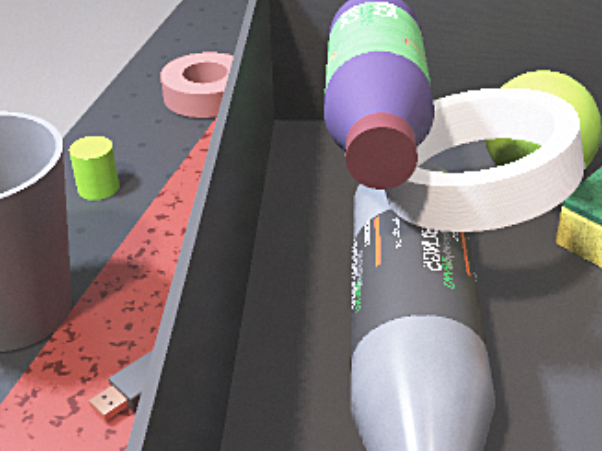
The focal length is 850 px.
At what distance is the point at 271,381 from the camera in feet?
1.338

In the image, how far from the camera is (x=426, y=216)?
0.379 meters

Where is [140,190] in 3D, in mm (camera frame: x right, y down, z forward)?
(-98, -22, 538)

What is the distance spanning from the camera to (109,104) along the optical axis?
0.621 meters

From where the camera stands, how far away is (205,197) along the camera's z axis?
12.81 inches

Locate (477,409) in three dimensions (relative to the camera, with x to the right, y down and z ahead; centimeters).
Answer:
(6.9, 7.2, 33.2)

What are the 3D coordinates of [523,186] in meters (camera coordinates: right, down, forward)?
(0.096, -0.016, 0.359)

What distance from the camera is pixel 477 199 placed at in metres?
0.361

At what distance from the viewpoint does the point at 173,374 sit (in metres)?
0.278

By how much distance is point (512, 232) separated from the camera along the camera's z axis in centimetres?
48.6

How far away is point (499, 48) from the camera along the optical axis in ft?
1.784

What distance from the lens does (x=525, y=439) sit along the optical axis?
375 millimetres
